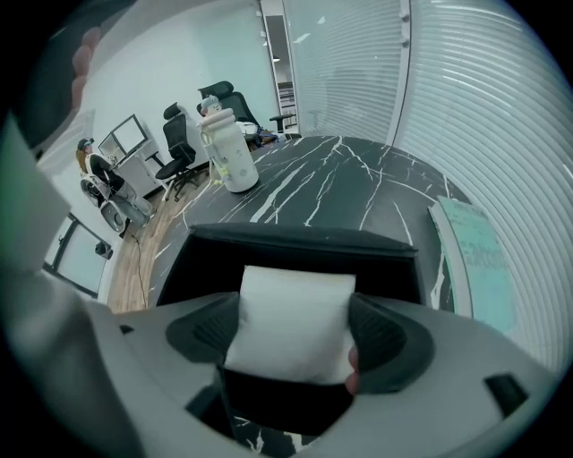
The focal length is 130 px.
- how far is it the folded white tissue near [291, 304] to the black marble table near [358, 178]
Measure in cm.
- ~28.6cm
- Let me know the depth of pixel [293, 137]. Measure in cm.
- ~108.4cm
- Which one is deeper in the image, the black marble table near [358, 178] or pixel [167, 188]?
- pixel [167, 188]
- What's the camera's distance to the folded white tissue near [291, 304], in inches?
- ~3.4in
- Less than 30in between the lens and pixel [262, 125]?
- nope
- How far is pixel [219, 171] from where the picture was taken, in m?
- ~0.238m
